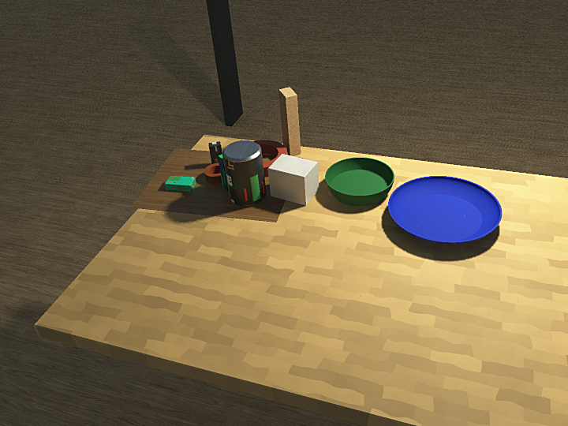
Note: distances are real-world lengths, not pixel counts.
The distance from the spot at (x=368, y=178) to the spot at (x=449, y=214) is 18.3 centimeters.
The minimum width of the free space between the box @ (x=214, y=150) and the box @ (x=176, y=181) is 6.2 centimeters.
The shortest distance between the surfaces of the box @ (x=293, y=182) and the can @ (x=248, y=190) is 0.9 centimeters.
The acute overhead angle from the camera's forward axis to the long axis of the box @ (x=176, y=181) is 74 degrees.
